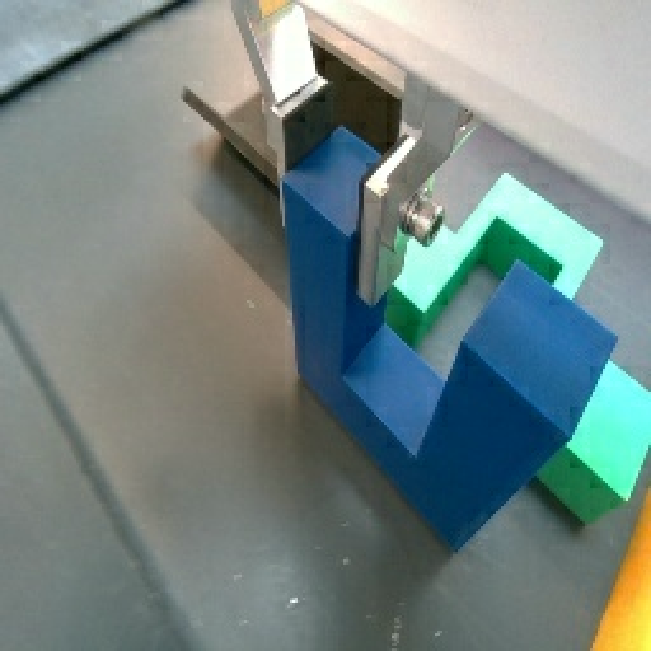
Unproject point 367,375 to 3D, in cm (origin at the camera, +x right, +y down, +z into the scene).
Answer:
(2.2, 1.7, 17.6)

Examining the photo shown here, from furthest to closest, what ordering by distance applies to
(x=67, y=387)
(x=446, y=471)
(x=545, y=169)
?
(x=545, y=169), (x=67, y=387), (x=446, y=471)

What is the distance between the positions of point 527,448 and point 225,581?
0.436 feet

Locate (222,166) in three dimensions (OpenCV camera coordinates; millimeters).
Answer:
(-69, -86, 287)

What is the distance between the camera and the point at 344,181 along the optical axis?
0.434 feet

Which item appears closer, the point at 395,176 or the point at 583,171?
the point at 583,171

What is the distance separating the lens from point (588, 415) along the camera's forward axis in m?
0.173

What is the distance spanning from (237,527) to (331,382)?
6.6cm

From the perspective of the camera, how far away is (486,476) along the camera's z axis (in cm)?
12.5

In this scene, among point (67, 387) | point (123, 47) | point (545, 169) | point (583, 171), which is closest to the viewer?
point (583, 171)

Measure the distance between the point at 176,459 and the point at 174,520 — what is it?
22 mm

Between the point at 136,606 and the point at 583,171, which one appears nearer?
the point at 583,171

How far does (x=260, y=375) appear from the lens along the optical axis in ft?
0.709

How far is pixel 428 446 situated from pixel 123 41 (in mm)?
380

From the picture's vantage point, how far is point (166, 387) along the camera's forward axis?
213mm

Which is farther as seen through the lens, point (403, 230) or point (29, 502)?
point (29, 502)

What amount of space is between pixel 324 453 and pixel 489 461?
9.3 cm

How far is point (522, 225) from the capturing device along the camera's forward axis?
0.222m

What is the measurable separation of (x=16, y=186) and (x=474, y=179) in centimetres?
32.6

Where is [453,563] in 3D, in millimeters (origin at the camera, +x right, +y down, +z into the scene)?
(61, 80, 176)

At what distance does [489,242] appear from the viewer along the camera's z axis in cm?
23.9

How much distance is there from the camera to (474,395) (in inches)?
4.44

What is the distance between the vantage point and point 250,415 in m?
0.206
